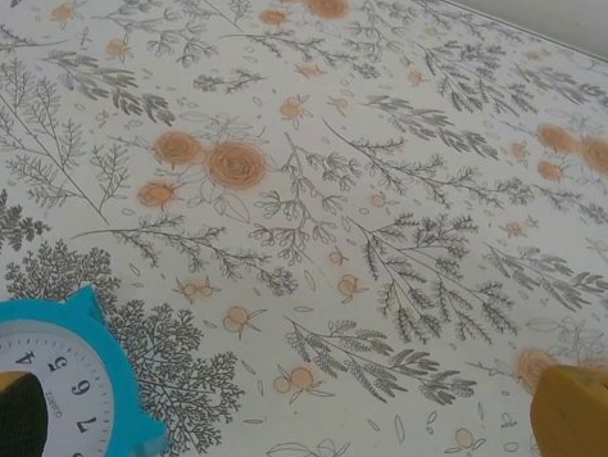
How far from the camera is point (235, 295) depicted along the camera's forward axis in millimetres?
286

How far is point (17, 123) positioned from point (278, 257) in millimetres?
192

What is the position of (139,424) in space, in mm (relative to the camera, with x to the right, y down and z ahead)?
(-68, 80, 206)

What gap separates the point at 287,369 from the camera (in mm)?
272

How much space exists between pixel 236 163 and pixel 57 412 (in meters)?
0.182

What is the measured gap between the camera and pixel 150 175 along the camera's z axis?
0.316 m

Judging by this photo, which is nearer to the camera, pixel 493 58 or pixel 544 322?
pixel 544 322

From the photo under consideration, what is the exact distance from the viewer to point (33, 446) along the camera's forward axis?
0.090 metres

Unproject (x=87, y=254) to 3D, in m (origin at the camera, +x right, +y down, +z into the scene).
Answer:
(-0.123, 0.015, 0.281)

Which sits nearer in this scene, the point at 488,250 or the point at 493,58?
the point at 488,250

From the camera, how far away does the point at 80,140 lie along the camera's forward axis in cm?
31.8

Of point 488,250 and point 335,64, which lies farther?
point 335,64

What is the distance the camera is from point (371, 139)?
0.370 metres

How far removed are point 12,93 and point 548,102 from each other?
1.373ft

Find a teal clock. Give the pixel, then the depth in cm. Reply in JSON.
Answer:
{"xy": [80, 393], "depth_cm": 22.0}

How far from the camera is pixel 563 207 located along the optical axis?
372 millimetres

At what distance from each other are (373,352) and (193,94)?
0.216 metres

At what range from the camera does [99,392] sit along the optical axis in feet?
0.726
